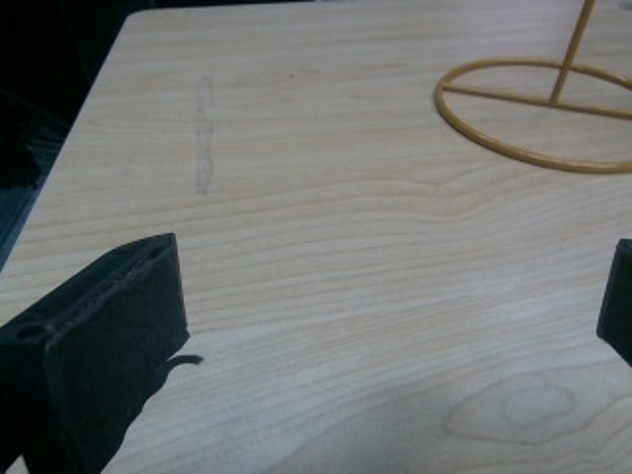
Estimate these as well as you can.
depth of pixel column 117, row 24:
130.5 cm
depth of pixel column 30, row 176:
122.5 cm
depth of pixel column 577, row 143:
24.5 cm
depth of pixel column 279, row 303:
16.8 cm
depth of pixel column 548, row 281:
16.9 cm
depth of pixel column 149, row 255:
8.2 cm
